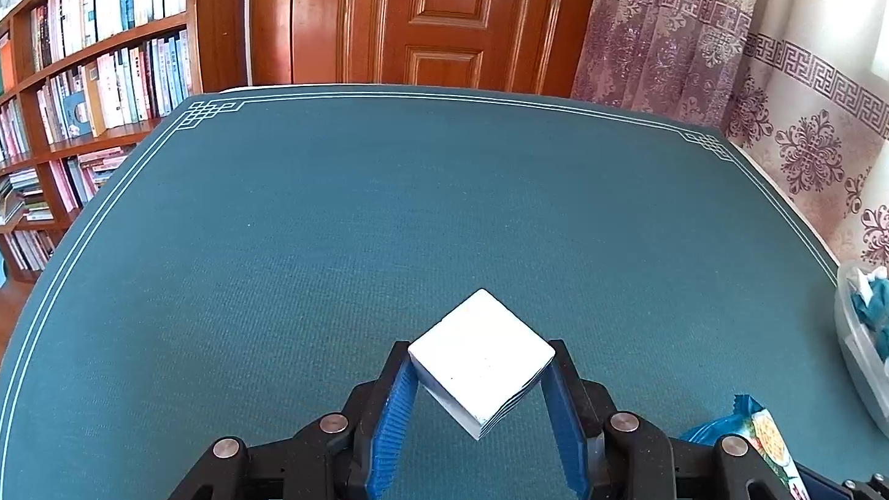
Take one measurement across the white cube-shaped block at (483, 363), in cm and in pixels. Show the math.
Actual size ≈ 3.1 cm
Edges: (440, 320), (519, 399)
Size in the image = sqrt((519 - 440)^2 + (399 - 320)^2) = 112 px
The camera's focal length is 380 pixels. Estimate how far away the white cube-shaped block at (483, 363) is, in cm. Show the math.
Depth = focal length * actual size / size in the image = 380 * 3.1 / 112 = 10.5 cm
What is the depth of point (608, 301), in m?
0.22
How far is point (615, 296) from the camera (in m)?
0.22
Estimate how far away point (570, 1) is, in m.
0.76
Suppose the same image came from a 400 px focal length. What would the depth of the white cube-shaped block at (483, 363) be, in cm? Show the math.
Depth = focal length * actual size / size in the image = 400 * 3.1 / 112 = 11.1 cm
